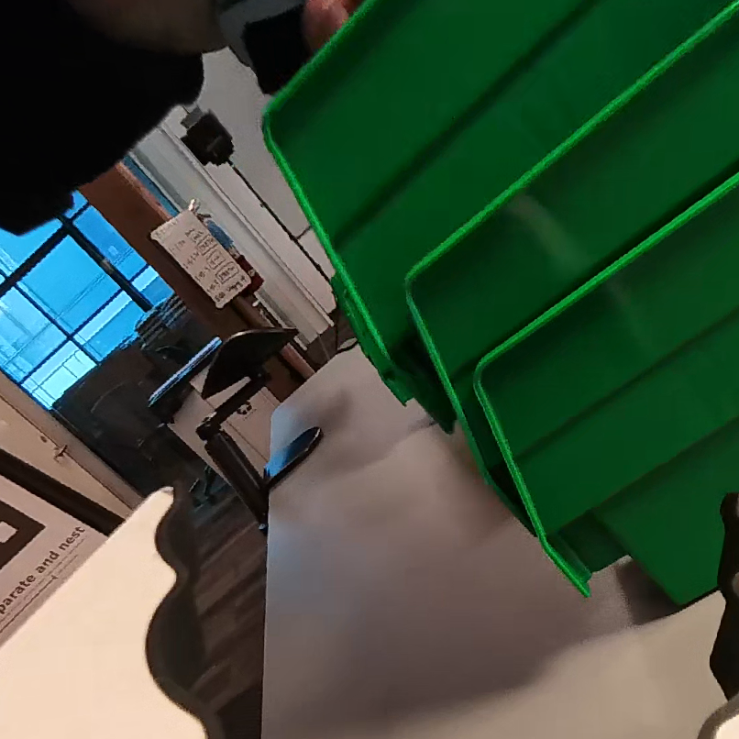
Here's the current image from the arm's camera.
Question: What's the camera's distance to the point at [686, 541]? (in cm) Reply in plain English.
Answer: Around 19.1 centimeters.

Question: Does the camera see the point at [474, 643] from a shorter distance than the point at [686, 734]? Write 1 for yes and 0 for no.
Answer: 0

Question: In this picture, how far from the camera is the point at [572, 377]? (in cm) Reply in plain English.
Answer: I'd say 17.2 centimeters.

